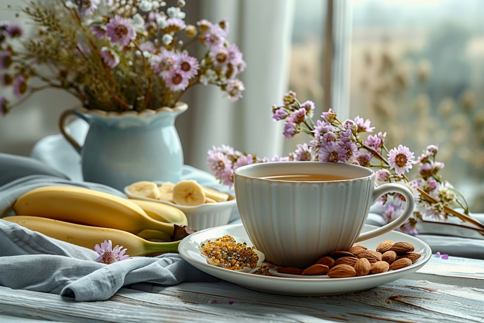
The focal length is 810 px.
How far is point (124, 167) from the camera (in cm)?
85.2
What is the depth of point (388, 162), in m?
0.67
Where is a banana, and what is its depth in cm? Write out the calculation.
Pixel: (92, 235)
Edge pixels: (4, 218), (175, 250)
Apparent span = sqrt((175 - 4)^2 + (250 - 218)^2) = 174 px
True span ≈ 14.0 cm
Depth = focal length * true span / apparent span = 810 * 14.0 / 174 = 65.2 cm
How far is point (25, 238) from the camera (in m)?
0.62
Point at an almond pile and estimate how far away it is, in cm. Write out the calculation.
Pixel: (360, 260)
Edge pixels: (278, 272), (419, 254)
Apparent span = sqrt((419 - 278)^2 + (272 - 254)^2) = 142 px
True span ≈ 10.2 cm
Depth = focal length * true span / apparent span = 810 * 10.2 / 142 = 58.2 cm
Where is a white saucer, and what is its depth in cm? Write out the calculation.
Pixel: (300, 284)
Edge pixels: (180, 253), (418, 269)
Apparent span = sqrt((418 - 180)^2 + (269 - 253)^2) = 239 px
True span ≈ 16.4 cm
Depth = focal length * true span / apparent span = 810 * 16.4 / 239 = 55.6 cm
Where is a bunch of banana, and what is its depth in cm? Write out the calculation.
Pixel: (98, 218)
Edge pixels: (14, 206), (185, 225)
Apparent span = sqrt((185 - 14)^2 + (225 - 206)^2) = 172 px
True span ≈ 14.4 cm
Depth = focal length * true span / apparent span = 810 * 14.4 / 172 = 67.8 cm
